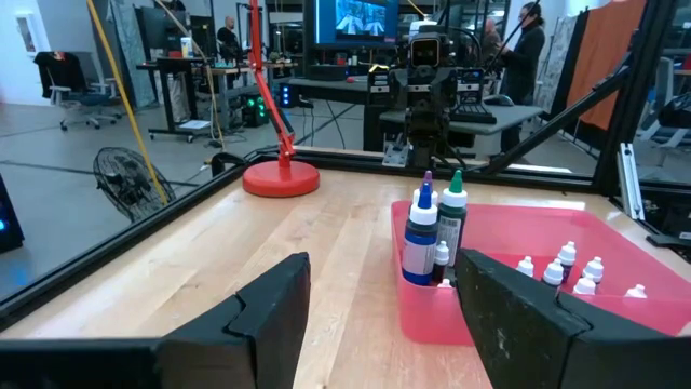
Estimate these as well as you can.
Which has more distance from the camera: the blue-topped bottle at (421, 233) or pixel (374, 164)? pixel (374, 164)
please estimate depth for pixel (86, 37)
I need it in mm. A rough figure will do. 4748 millimetres
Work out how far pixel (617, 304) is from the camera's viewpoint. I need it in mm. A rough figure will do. 284 millimetres
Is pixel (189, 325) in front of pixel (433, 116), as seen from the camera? yep
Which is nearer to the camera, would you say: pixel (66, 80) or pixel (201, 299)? pixel (201, 299)
